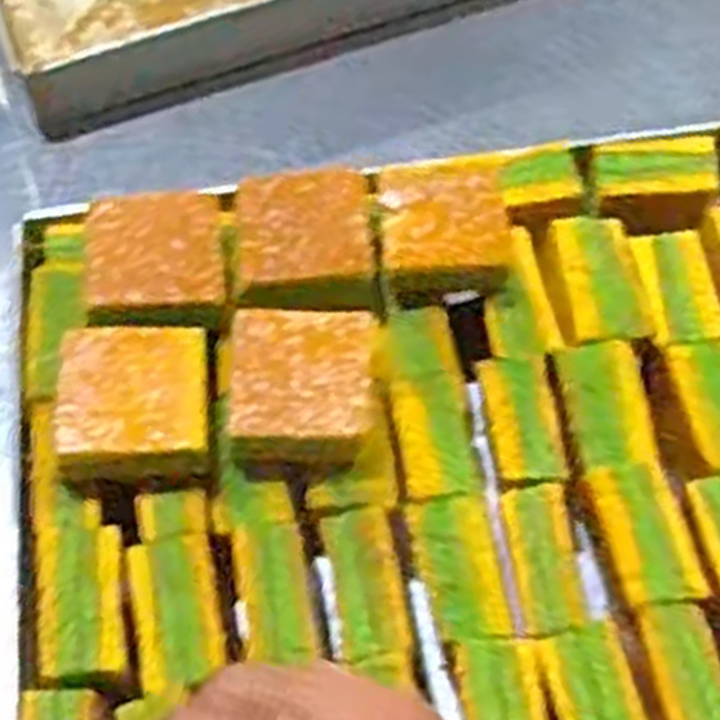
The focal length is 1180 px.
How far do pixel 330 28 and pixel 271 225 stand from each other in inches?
11.03

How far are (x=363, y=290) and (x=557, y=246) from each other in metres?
0.120

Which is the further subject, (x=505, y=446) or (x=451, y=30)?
(x=451, y=30)

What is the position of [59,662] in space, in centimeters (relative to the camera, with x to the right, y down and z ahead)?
(-14.0, 13.9, 55.4)

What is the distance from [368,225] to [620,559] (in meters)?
0.212

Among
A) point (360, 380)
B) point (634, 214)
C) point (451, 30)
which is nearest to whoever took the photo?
point (360, 380)

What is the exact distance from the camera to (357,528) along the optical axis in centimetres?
58.7

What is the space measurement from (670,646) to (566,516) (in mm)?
75

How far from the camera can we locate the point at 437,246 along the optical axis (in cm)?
63.5

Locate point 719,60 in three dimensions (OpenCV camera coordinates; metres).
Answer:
(0.255, -0.213, 0.840)

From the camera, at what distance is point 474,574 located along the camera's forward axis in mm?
588

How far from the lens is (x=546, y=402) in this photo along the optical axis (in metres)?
0.629

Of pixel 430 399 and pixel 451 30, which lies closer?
pixel 430 399

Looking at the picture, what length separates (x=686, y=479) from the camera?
2.008 feet

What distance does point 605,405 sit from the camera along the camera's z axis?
24.79 inches

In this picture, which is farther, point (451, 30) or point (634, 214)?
point (451, 30)

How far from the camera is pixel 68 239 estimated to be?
0.677m

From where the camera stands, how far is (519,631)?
0.576 meters

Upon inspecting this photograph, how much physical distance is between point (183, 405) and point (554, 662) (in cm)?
21.3

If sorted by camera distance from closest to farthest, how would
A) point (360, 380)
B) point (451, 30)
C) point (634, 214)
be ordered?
point (360, 380) → point (634, 214) → point (451, 30)

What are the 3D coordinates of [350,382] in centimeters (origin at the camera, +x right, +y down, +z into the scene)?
(-0.5, 1.1, 59.2)

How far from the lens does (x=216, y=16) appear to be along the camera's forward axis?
2.652 feet

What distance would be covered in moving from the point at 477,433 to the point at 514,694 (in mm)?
129
